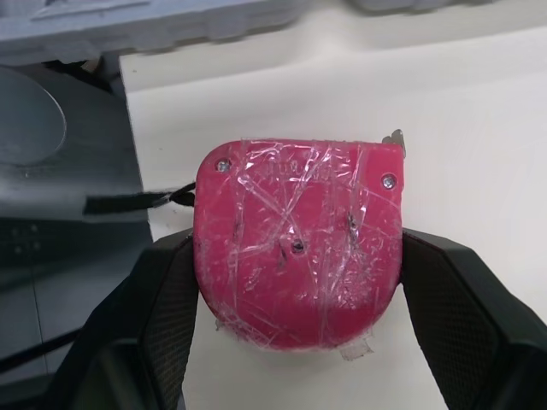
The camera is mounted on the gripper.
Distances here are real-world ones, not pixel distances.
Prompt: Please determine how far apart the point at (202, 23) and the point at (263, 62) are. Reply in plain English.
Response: The Euclidean distance from the point at (202, 23) to the point at (263, 62) measures 1.0 in.

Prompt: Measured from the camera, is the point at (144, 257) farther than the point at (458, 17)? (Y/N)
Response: N

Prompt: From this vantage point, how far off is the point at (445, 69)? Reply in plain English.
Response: From the lens, the point at (445, 69) is about 5.0 in away.

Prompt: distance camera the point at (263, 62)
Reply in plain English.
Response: The point at (263, 62) appears at a camera distance of 4.7 in.

